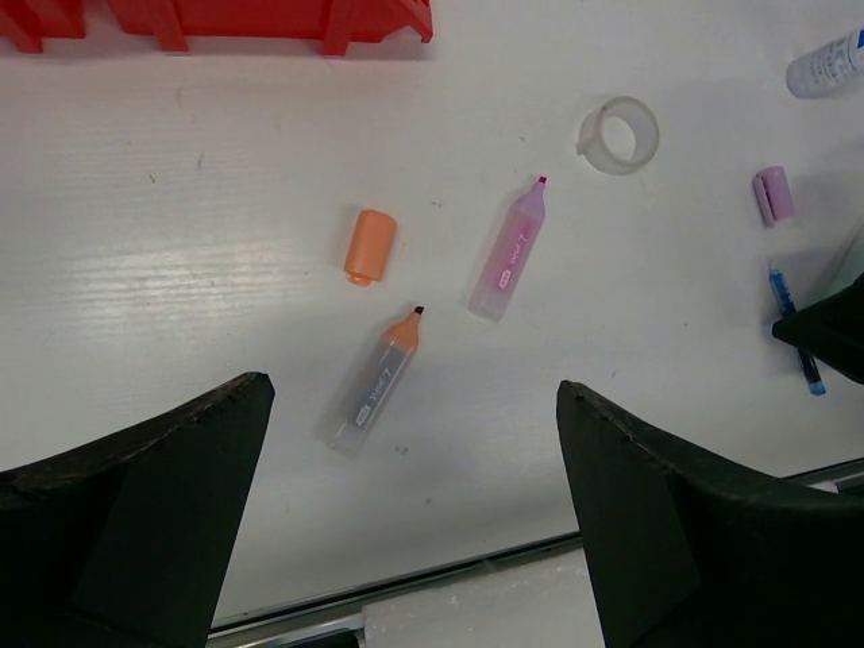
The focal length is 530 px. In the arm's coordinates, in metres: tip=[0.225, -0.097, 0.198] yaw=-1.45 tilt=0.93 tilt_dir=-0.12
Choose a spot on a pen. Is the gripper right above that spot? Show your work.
Pen: pixel (775, 277)
Going straight down, the gripper lands at: (334, 358)
Gap right in the image ≈ 0.346 m
Gap up in the image ≈ 0.061 m
Image right, in the arm's axes = (cos(yaw), sin(yaw)) = (cos(-1.45), sin(-1.45)) = (0.121, -0.993)
Image up, in the arm's axes = (-sin(yaw), cos(yaw)) = (0.993, 0.121)
Move = gap right × image right + gap up × image up = 0.346 × (0.121, -0.993) + 0.061 × (0.993, 0.121) = (0.102, -0.336) m
Target = tip + move = (0.225, -0.097) + (0.102, -0.336) = (0.327, -0.433) m
Length of the move = √(0.102² + (-0.336)²) = 0.351 m
Lined up (within 0.02 m)? 0.351 ≥ 0.02, so no
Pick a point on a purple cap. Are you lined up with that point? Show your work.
Purple cap: pixel (770, 182)
Going straight down, the gripper lands at: (334, 358)
Gap right in the image ≈ 0.325 m
Gap up in the image ≈ 0.131 m
Image right, in the arm's axes = (cos(yaw), sin(yaw)) = (cos(-1.45), sin(-1.45)) = (0.121, -0.993)
Image up, in the arm's axes = (-sin(yaw), cos(yaw)) = (0.993, 0.121)
Move = gap right × image right + gap up × image up = 0.325 × (0.121, -0.993) + 0.131 × (0.993, 0.121) = (0.169, -0.307) m
Target = tip + move = (0.225, -0.097) + (0.169, -0.307) = (0.394, -0.404) m
Length of the move = √(0.169² + (-0.307)²) = 0.350 m
Lined up (within 0.02 m)? 0.350 ≥ 0.02, so no
